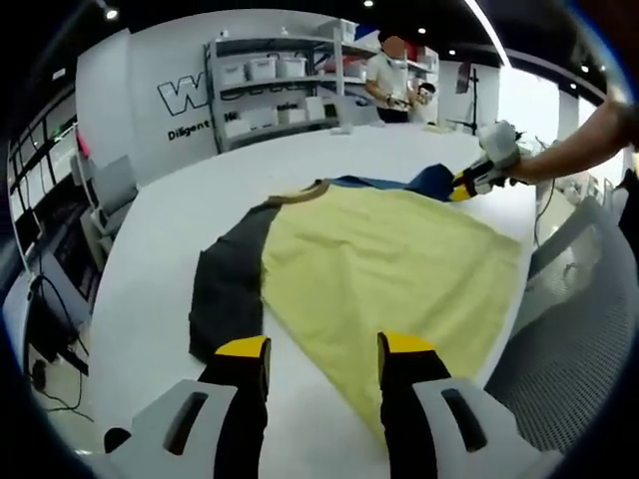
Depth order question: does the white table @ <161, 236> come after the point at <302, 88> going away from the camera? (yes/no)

No

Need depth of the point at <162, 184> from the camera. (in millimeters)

About 683 mm

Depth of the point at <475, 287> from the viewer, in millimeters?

About 204 mm

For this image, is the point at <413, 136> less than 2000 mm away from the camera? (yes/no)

Yes

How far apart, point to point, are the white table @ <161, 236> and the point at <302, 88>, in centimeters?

About 307.4 cm

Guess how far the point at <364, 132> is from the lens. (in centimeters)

About 110.1 cm

